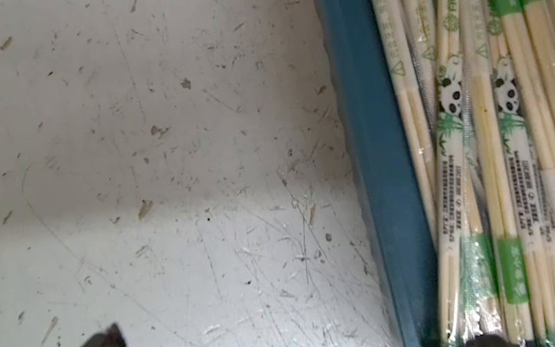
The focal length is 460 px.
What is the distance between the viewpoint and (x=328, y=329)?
224 millimetres

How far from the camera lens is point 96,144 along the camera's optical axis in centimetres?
20.7

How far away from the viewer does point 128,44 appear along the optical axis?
0.682 feet

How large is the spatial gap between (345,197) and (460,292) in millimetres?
67

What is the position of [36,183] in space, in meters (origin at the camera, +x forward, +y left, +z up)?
(0.204, 0.103, -0.002)

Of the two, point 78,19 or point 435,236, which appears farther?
point 435,236

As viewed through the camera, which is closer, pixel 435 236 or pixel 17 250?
pixel 17 250

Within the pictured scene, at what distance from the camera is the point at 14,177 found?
203 mm

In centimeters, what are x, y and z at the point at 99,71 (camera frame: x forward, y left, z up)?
(20.7, 8.0, 4.4)

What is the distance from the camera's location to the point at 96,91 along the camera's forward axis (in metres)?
0.207

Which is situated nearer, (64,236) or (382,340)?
(64,236)

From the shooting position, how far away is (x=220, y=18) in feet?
0.700

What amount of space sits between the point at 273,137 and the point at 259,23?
5.2cm

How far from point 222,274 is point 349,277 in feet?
0.195

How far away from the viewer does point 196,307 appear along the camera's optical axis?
0.215 m

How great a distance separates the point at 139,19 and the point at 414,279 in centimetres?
17.2

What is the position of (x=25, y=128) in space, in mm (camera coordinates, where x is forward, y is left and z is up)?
(203, 108, 19)

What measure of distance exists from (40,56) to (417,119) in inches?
6.90

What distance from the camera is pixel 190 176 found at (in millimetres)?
213

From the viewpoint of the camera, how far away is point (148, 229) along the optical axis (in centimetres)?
21.1

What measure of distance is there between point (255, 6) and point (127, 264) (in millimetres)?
124
